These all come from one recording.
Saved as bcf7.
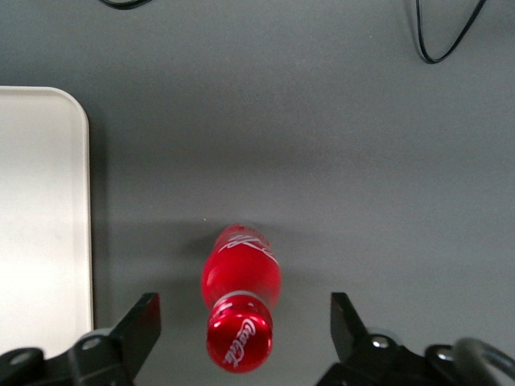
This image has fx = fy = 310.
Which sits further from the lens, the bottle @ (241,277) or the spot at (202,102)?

spot at (202,102)

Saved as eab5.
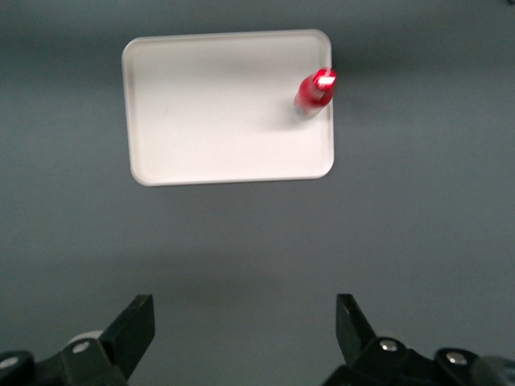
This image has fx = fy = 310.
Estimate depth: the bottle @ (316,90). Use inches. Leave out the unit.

18.0

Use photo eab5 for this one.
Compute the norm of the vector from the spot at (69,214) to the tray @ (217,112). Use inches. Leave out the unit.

13.5

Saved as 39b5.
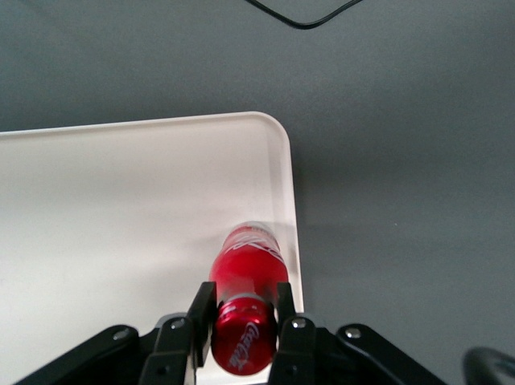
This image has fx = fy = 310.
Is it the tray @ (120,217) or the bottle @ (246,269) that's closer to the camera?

bottle

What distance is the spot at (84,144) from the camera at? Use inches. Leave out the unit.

11.4

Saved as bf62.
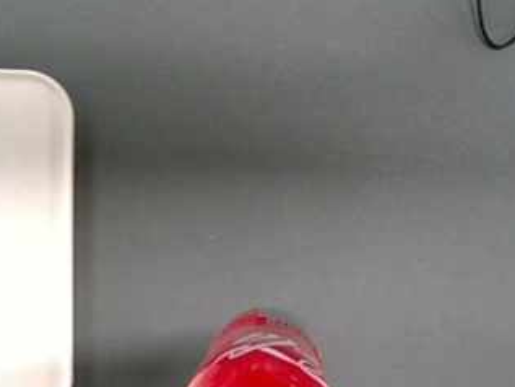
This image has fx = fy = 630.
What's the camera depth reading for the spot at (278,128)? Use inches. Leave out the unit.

19.7

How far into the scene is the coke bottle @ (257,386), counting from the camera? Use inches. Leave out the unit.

6.7

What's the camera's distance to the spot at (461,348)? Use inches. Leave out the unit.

19.5

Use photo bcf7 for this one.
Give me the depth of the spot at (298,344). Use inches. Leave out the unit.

12.1

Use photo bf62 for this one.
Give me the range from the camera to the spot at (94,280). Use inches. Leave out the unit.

18.9

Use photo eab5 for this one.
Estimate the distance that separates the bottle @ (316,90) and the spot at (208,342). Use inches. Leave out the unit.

20.0

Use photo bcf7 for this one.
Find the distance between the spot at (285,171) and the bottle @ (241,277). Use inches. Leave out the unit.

6.3

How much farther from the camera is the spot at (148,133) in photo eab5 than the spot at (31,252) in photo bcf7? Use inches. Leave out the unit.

11.5

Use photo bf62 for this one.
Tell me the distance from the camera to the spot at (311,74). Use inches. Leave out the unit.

19.9

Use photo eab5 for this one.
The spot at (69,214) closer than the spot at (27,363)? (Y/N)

N

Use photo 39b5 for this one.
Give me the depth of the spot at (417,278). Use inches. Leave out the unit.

12.5

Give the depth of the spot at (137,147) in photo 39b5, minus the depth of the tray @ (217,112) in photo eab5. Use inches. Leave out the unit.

-11.1

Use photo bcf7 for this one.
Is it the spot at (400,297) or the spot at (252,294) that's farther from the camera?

spot at (400,297)

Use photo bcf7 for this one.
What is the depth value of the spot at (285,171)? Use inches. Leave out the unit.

12.0

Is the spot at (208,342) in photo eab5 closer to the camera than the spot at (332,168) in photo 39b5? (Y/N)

N

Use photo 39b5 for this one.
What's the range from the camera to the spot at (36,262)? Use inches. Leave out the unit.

11.5

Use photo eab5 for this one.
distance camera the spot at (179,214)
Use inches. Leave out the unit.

23.2

